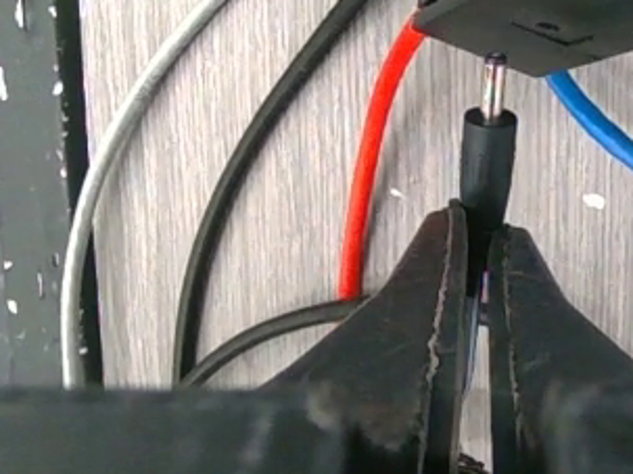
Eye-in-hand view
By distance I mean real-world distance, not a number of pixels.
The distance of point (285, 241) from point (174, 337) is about 6.5 cm.
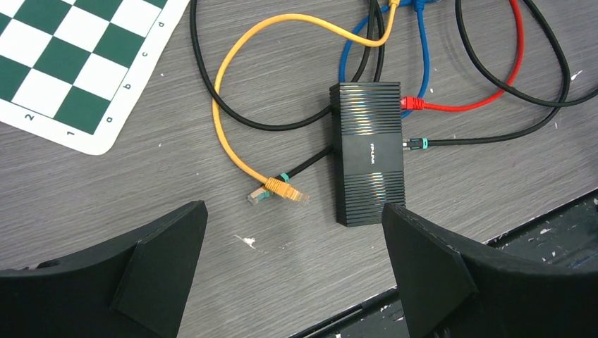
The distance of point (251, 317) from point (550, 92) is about 47.3 cm.
